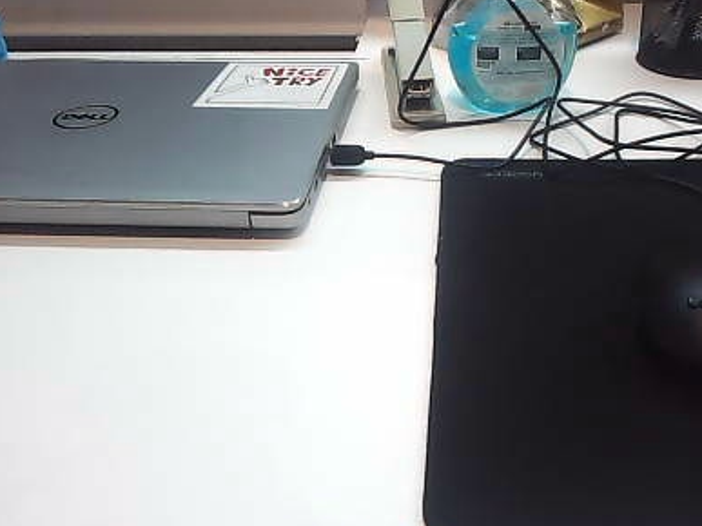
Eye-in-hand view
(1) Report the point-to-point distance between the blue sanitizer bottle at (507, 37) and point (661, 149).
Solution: 125 mm
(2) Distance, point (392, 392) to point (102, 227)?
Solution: 213 mm
